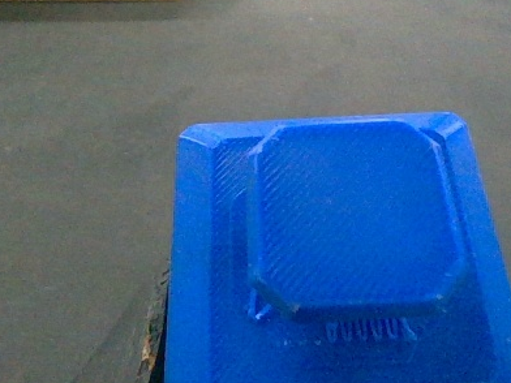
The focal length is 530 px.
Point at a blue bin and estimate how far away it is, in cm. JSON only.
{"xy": [343, 308], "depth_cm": 6.1}
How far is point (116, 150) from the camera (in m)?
0.630
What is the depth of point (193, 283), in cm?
6.8
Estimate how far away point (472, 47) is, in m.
0.897
